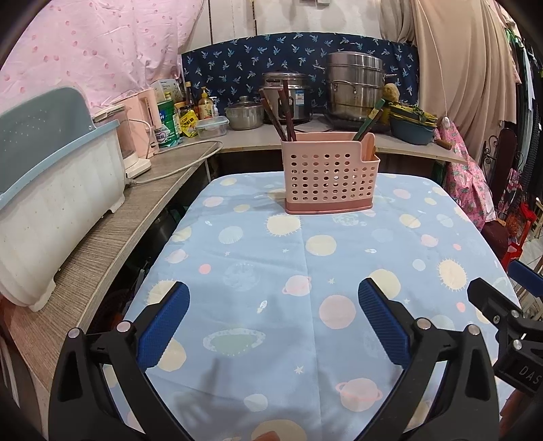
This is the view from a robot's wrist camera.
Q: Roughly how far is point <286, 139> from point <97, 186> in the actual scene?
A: roughly 34.8 centimetres
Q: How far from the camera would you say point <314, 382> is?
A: 16.7 centimetres or so.
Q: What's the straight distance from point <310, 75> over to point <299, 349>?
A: Around 124.7 centimetres.
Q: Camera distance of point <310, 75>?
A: Roughly 96.7 centimetres from the viewpoint.
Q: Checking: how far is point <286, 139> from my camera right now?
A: Estimated at 32.9 centimetres.
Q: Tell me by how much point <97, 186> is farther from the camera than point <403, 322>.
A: By about 20.4 centimetres.
